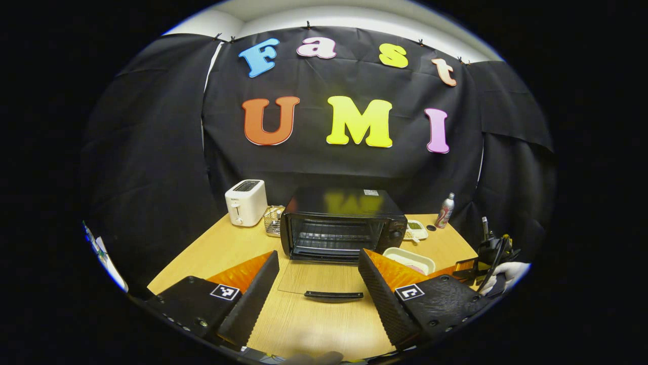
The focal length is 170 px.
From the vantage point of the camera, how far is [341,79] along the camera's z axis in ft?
2.131

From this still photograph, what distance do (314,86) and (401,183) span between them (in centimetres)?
72.6

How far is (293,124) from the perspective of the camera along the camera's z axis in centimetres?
73.6

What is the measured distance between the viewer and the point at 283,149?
2.539 ft

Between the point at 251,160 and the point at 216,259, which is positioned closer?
the point at 216,259

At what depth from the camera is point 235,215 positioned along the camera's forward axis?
1.785 feet

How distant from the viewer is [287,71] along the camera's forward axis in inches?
24.89

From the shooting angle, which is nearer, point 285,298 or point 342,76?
point 285,298

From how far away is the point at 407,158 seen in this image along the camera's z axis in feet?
2.457

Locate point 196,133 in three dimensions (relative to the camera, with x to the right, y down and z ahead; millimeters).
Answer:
(-690, -332, 634)

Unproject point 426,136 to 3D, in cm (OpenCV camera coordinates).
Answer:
(55.9, -31.0, 70.2)

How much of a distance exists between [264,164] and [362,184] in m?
0.517

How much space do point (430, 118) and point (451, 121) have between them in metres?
0.172

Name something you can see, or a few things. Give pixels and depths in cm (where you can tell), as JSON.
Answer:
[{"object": "white dish", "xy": [408, 260]}, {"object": "handle", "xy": [333, 295], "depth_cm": 28.9}, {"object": "black electric oven", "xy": [345, 223]}, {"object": "divided snack tray", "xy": [416, 229], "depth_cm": 54.1}, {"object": "wire basket", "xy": [273, 220]}, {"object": "spray can", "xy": [445, 210], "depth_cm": 53.2}]

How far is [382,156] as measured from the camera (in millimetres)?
760

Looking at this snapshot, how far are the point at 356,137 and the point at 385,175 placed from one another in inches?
10.34

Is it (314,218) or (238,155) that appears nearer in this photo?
(314,218)

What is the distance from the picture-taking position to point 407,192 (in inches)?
31.60
